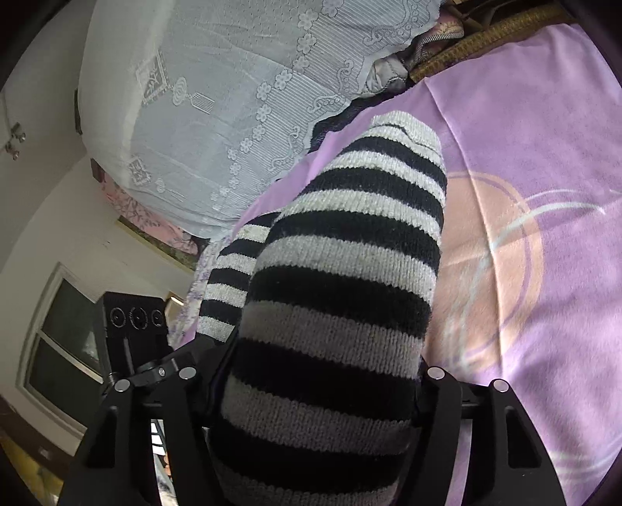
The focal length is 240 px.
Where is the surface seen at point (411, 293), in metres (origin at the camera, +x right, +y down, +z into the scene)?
(0.034, 0.010, 0.077)

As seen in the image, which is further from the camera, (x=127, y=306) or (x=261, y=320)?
(x=127, y=306)

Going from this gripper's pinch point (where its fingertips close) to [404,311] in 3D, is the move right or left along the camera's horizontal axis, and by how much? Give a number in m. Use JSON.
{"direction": "right", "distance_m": 0.030}

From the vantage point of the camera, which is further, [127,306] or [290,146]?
[290,146]

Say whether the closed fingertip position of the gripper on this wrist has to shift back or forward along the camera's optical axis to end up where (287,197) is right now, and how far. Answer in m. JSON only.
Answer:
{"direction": "forward", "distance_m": 0.305}

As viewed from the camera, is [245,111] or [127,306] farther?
[245,111]

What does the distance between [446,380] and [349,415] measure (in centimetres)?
4.1

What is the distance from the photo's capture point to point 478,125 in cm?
13.9

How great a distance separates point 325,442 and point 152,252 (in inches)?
74.39

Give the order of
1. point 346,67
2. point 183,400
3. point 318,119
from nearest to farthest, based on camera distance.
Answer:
point 183,400 → point 346,67 → point 318,119

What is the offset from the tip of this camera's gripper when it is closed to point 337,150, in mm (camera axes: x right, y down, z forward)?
(38, -219, 224)

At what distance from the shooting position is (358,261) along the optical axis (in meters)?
0.080

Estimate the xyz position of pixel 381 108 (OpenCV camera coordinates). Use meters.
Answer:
(0.101, -0.227, 0.285)

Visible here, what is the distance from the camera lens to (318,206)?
94 mm

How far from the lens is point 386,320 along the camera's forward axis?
0.074 meters

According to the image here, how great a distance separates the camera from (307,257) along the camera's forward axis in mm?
85

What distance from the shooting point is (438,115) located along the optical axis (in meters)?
0.178

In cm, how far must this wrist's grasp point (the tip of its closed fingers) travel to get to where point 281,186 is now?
44.9

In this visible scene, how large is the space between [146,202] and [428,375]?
4.020 feet

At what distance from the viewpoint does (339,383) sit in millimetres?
68

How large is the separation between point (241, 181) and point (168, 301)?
125.5 centimetres

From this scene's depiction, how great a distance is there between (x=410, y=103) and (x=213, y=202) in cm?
77.5

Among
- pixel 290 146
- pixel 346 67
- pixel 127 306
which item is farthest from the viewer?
pixel 290 146

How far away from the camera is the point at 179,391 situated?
0.222 feet

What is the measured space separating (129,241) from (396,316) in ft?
6.348

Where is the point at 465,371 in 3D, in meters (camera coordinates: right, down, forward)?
(0.069, 0.049, 0.083)

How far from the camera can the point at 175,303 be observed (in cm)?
151.6
